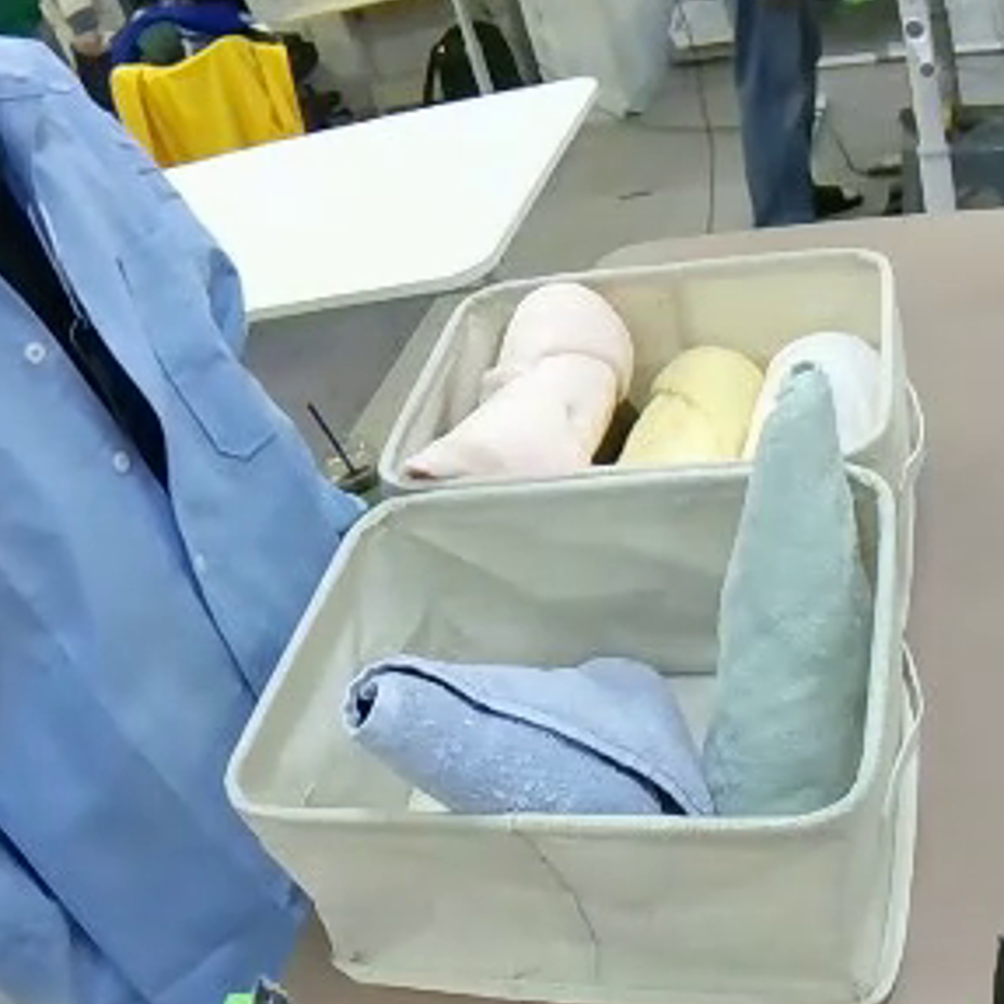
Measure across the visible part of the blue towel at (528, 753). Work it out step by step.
Actual size ≈ 6.2 cm
Edges: (528, 669), (528, 813)
Size in the image = 813 - 669 = 144 px
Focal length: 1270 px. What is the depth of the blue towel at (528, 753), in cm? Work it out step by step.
Depth = focal length * actual size / size in the image = 1270 * 6.2 / 144 = 54.7 cm
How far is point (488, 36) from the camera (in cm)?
393.1
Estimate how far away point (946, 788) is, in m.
0.609
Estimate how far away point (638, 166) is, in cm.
374.9
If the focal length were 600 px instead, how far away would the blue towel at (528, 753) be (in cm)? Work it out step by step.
Depth = focal length * actual size / size in the image = 600 * 6.2 / 144 = 25.8 cm
